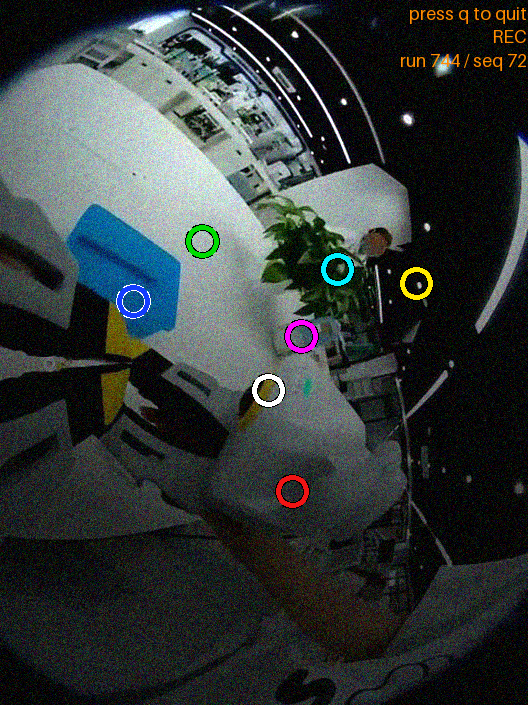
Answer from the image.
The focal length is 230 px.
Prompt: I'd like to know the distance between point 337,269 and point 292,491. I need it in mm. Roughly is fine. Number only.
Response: 601

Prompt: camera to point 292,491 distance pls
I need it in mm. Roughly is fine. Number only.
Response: 74

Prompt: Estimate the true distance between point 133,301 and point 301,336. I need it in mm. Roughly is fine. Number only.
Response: 507

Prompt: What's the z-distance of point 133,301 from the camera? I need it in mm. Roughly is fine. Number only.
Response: 293

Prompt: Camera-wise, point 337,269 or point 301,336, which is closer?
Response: point 337,269

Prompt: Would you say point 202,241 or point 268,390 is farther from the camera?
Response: point 202,241

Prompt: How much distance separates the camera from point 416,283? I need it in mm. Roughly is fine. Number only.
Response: 2981

